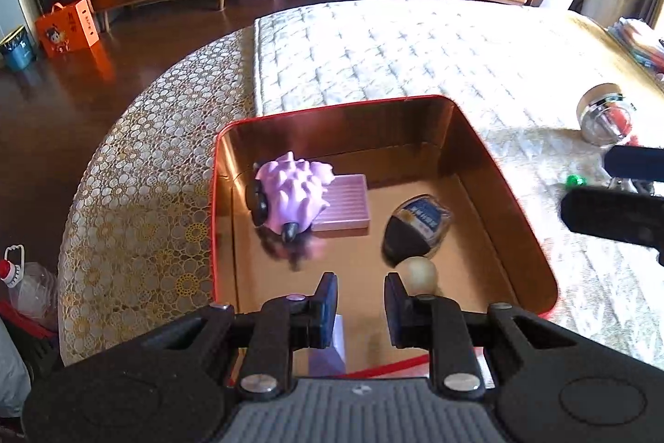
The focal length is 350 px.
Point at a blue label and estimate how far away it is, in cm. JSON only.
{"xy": [418, 225], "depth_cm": 23.3}
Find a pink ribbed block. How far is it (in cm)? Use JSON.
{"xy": [346, 205], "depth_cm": 24.9}
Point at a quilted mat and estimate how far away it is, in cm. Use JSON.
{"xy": [411, 47], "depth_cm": 42.1}
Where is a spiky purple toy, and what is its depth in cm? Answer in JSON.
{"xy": [295, 195], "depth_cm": 21.4}
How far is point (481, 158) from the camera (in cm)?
23.3
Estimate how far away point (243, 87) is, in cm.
36.8
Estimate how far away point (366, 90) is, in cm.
36.0
